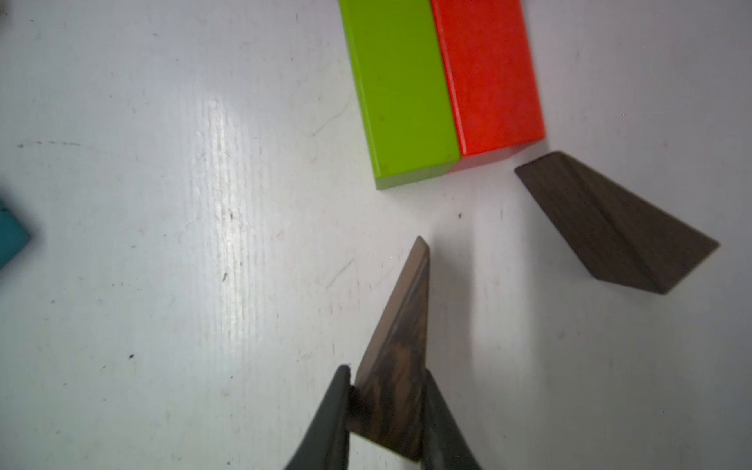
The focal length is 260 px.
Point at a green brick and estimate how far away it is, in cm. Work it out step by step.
Position in the image: (390, 28)
Edge pixels: (358, 95), (445, 77)
Size in the image = √((445 − 358)² + (95 − 77)²) = 89 px
Actual size ≈ 3.0 cm
Distance from the camera = focal length × actual size ÷ size in the image = 260 × 3.0 ÷ 89 = 8.8 cm
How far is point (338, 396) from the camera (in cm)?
7.8
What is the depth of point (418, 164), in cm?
9.0
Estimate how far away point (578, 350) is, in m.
0.121
